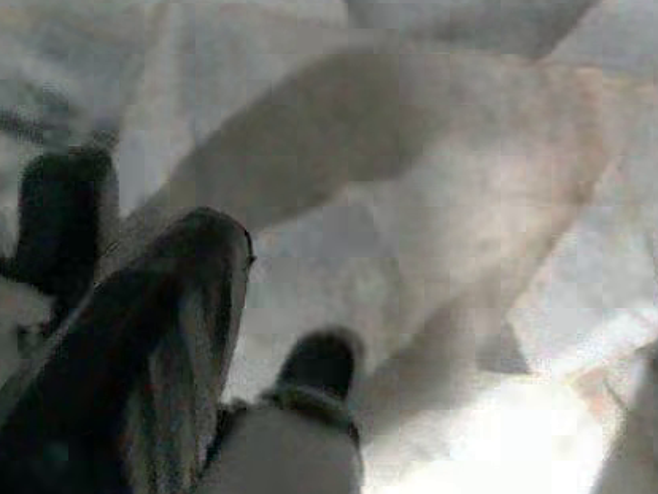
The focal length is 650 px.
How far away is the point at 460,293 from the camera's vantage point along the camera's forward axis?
627mm

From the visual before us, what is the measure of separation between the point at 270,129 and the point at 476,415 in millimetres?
347

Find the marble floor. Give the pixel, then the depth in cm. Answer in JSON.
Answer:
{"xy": [447, 10], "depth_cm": 61.1}

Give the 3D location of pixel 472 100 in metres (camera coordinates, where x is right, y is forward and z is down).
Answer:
(0.141, 0.614, -0.143)

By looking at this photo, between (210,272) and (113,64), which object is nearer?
(210,272)

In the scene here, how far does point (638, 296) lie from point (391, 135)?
293 mm

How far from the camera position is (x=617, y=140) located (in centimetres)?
60.5

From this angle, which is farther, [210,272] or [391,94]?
[391,94]

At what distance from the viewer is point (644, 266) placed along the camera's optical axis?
611 mm

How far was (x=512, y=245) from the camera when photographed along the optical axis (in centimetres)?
62.0

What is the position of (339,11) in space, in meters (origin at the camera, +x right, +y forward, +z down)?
(0.011, 0.621, -0.229)

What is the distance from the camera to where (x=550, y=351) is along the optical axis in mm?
624

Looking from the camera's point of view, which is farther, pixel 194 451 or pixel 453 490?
pixel 453 490

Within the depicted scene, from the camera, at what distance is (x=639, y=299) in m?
0.613

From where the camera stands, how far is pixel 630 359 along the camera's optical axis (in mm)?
618

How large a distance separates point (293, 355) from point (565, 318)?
27.0 cm

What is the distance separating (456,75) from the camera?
0.613 m
